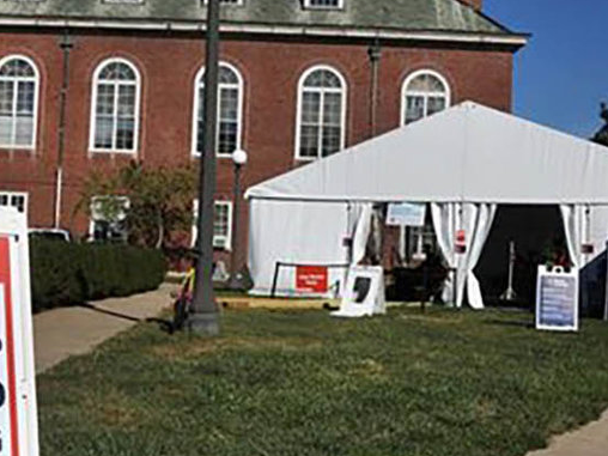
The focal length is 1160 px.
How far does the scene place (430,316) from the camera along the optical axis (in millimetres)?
23515

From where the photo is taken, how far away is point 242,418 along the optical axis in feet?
28.5

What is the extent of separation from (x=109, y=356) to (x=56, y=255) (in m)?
7.40

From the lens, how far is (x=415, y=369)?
12655 millimetres

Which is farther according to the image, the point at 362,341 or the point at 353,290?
the point at 353,290

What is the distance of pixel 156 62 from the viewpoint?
41.9 m

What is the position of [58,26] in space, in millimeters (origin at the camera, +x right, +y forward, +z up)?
(-8881, 41584, 7269)

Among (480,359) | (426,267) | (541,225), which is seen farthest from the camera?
(541,225)

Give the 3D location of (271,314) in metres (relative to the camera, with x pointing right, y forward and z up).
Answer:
(-0.61, 21.45, -1.59)

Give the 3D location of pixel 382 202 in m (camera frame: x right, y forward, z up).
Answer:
(1.91, 28.84, 0.62)

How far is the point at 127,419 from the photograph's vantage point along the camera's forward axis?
329 inches

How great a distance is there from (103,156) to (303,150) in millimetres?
7251

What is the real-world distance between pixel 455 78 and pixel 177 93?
32.5 ft

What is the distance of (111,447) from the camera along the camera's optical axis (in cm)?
718

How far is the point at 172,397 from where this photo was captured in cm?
954

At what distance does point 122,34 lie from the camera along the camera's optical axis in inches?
1645

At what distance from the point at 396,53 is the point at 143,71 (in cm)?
914

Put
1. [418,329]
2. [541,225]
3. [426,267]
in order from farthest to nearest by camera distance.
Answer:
1. [541,225]
2. [426,267]
3. [418,329]

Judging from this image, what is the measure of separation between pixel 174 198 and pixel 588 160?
15.4 m

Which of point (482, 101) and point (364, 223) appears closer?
point (364, 223)

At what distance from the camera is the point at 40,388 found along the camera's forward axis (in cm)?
988

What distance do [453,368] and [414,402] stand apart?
303cm

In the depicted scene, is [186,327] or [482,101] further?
[482,101]
